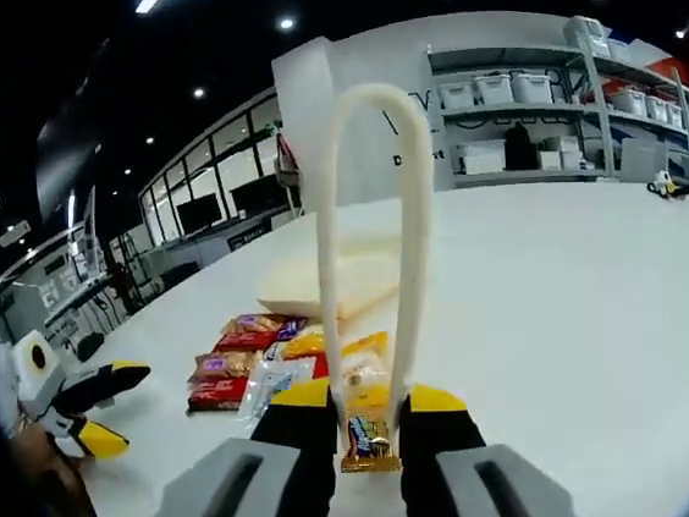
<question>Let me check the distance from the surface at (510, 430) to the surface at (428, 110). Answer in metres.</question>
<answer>approximately 2.720 m</answer>
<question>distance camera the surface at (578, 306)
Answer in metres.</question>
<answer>approximately 0.161 m</answer>
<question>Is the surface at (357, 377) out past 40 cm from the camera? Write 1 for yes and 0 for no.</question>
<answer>0</answer>
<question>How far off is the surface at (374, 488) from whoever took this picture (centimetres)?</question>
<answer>approximately 9.4 cm</answer>
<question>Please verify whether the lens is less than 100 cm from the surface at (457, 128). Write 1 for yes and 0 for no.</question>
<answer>0</answer>
